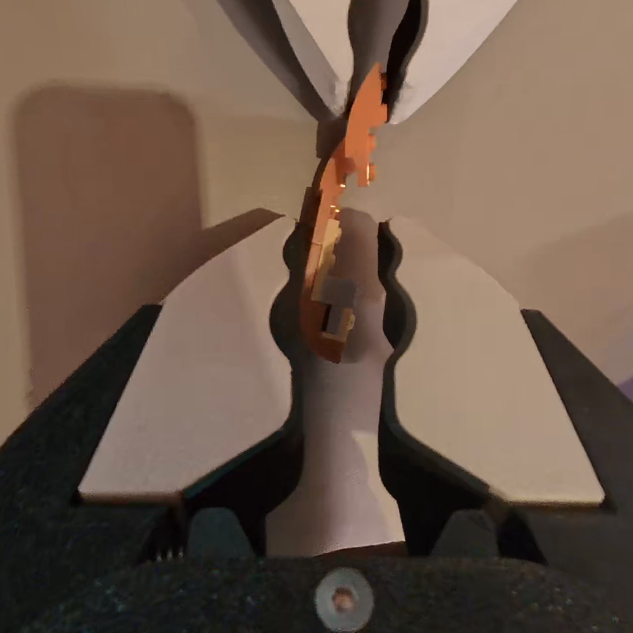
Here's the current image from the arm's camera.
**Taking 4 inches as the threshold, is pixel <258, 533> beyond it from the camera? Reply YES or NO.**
YES

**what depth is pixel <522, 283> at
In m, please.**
0.172 meters

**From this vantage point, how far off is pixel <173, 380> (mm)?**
82 millimeters

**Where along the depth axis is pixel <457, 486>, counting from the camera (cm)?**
6.8 centimeters

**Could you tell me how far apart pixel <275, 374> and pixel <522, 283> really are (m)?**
0.123 meters

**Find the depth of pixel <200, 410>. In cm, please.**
7.7 centimeters

